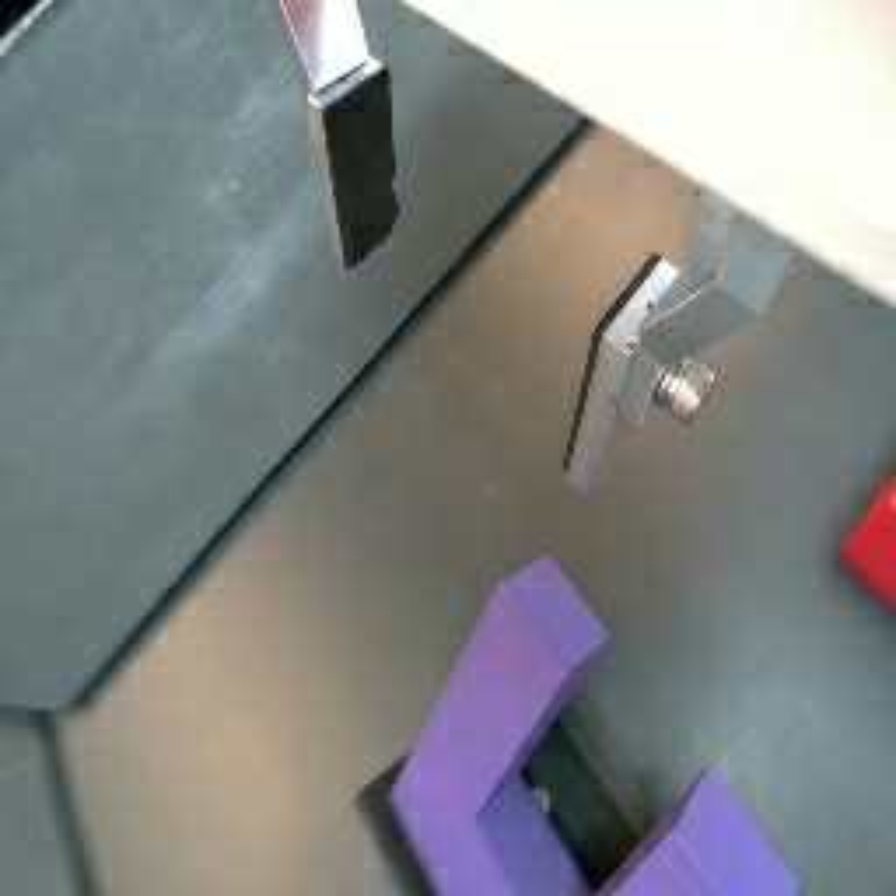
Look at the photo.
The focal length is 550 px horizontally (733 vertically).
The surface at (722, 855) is 0.087 m above the table.
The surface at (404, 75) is 0.063 m above the table.
